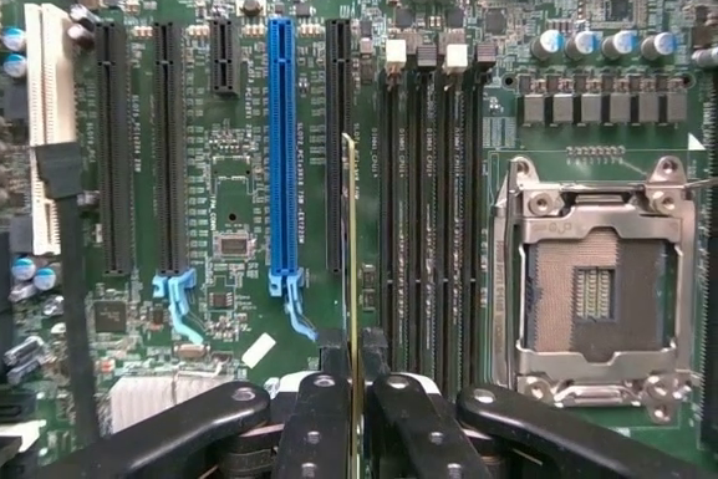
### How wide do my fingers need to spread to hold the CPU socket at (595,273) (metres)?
Around 0.08 m, I'd say.

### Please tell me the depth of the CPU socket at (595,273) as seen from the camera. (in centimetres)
About 18 cm from the camera.

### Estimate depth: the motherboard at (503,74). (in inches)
Looks like 7 in.

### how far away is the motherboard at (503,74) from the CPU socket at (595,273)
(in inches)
I get 3 in.

